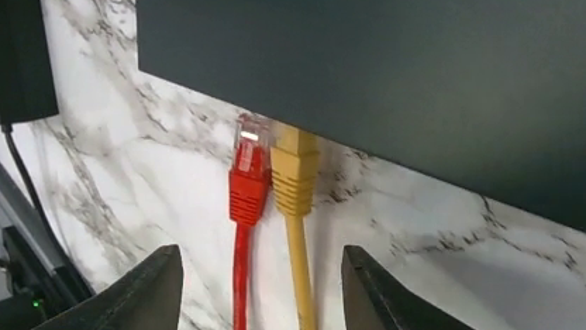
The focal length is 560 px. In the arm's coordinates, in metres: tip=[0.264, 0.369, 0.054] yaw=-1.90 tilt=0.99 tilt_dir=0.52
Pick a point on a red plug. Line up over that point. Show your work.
Red plug: pixel (251, 174)
Spot straight below the gripper: (355, 224)
Gap right in the picture ≈ -0.039 m
Gap up in the picture ≈ 0.010 m
Picture right, in the arm's axes = (cos(yaw), sin(yaw)) = (cos(-1.90), sin(-1.90)) = (-0.323, -0.946)
Picture up, in the arm's axes = (-sin(yaw), cos(yaw)) = (0.946, -0.323)
Move = gap right × picture right + gap up × picture up = -0.039 × (-0.323, -0.946) + 0.010 × (0.946, -0.323) = (0.022, 0.034) m
Goal = tip + move = (0.264, 0.369) + (0.022, 0.034) = (0.286, 0.403) m
Length of the move = √(0.022² + 0.034²) = 0.040 m
Already lined up (within 0.02 m)? 0.040 ≥ 0.02, so no
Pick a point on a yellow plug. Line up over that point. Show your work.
Yellow plug: pixel (296, 165)
Spot straight below the gripper: (355, 224)
Gap right in the picture ≈ -0.009 m
Gap up in the picture ≈ 0.020 m
Picture right, in the arm's axes = (cos(yaw), sin(yaw)) = (cos(-1.90), sin(-1.90)) = (-0.323, -0.946)
Picture up, in the arm's axes = (-sin(yaw), cos(yaw)) = (0.946, -0.323)
Move = gap right × picture right + gap up × picture up = -0.009 × (-0.323, -0.946) + 0.020 × (0.946, -0.323) = (0.022, 0.002) m
Goal = tip + move = (0.264, 0.369) + (0.022, 0.002) = (0.286, 0.371) m
Length of the move = √(0.022² + 0.002²) = 0.022 m
Already lined up (within 0.02 m)? 0.022 ≥ 0.02, so no
